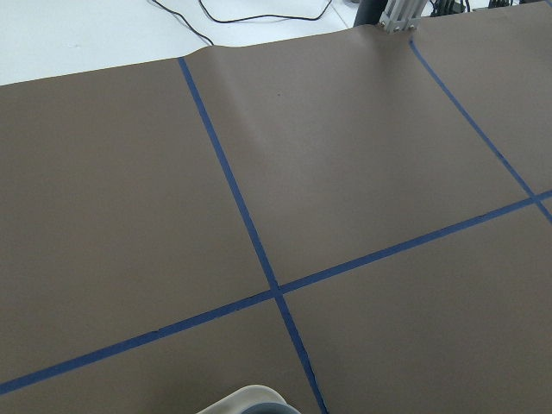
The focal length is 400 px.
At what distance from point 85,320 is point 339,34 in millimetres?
592

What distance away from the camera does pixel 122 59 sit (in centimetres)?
74.8

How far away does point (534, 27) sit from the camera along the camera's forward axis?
0.791 metres

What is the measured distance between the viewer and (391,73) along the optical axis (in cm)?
66.3

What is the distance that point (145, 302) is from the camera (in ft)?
1.397

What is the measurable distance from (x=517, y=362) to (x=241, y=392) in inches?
12.09

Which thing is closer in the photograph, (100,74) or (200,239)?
(200,239)

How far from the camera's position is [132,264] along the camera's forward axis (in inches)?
17.50

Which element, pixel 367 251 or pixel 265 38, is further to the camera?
pixel 265 38

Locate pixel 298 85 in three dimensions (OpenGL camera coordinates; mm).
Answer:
(35, 191, -620)

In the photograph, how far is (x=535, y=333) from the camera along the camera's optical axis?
0.464 meters

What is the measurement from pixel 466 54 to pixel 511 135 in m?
0.187

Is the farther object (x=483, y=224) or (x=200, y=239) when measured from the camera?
(x=483, y=224)

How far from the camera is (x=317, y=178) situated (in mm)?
536

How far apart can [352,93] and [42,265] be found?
0.484m

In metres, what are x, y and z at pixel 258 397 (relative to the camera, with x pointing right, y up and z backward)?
(-0.018, -0.182, -0.388)

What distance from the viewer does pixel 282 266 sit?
0.466 metres

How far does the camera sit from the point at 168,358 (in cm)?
40.1

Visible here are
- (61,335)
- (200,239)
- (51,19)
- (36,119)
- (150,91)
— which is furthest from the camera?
(51,19)

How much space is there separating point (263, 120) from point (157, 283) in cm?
27.4

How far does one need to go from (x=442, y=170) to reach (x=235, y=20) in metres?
0.553

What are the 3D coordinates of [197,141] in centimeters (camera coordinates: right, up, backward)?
(-10.7, 9.1, -54.1)

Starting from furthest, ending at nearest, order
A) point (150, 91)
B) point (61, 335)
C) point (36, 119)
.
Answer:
1. point (150, 91)
2. point (36, 119)
3. point (61, 335)
